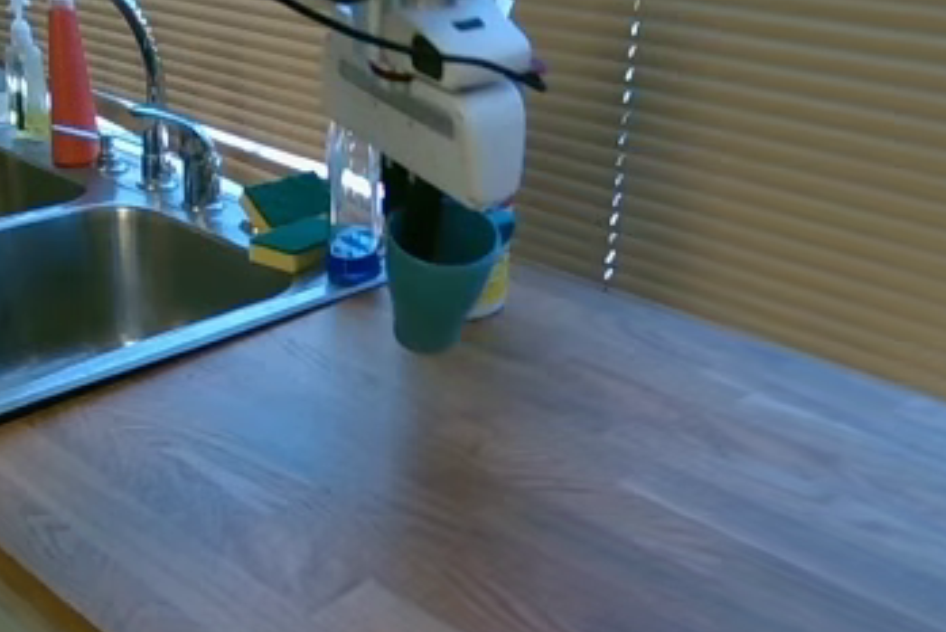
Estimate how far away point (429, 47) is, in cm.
65.0
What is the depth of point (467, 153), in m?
0.674
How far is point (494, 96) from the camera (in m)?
0.662
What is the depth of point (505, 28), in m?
0.666
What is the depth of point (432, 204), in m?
0.770
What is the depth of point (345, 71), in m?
0.775
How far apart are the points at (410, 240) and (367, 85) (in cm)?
11.3
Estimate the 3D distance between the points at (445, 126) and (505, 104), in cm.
4.6
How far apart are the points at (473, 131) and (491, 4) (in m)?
0.093
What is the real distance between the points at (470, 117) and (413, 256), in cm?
15.6
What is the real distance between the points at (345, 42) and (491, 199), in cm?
17.5
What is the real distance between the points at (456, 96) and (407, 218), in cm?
13.5
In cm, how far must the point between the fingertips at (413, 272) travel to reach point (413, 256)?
2.7
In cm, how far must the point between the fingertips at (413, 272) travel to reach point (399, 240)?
3.2
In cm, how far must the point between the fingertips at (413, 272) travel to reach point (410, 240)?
3.9
